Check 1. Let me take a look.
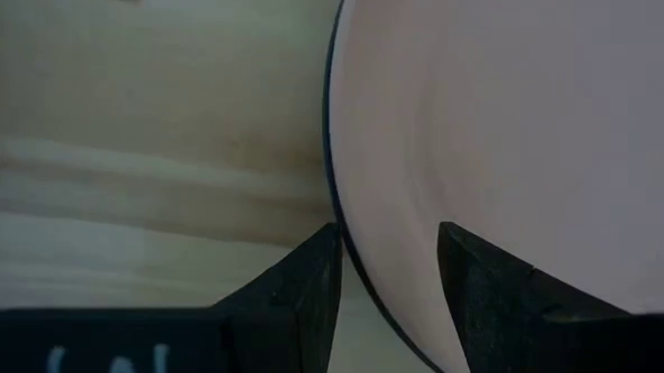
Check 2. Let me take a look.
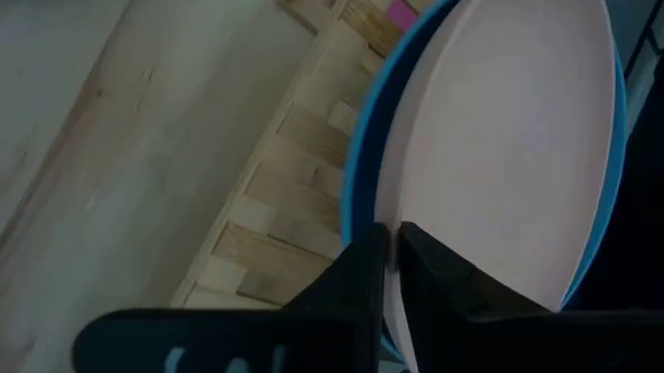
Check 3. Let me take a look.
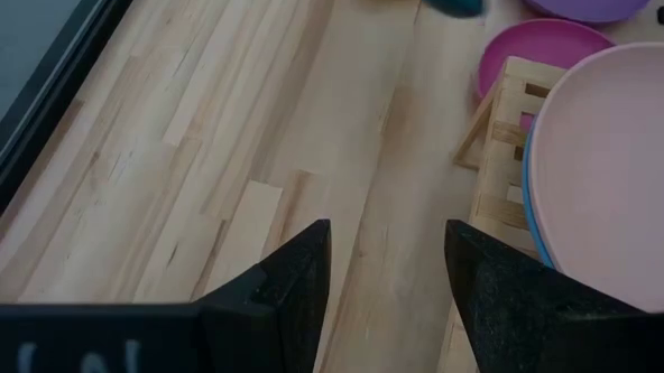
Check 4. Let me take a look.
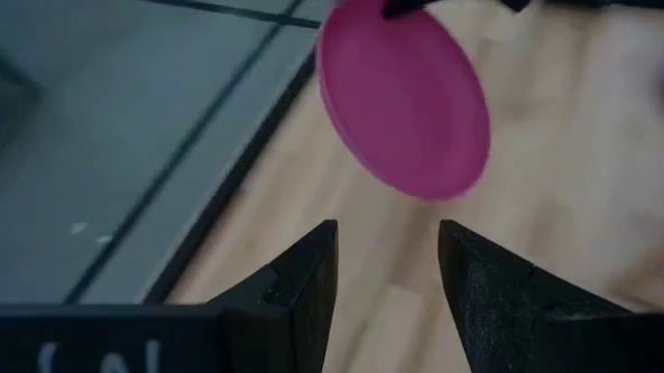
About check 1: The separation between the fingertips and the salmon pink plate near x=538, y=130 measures 7cm.
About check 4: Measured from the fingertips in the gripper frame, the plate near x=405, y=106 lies 3cm to the right, 0cm up and 24cm forward.
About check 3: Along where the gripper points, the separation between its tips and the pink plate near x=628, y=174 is 10cm.
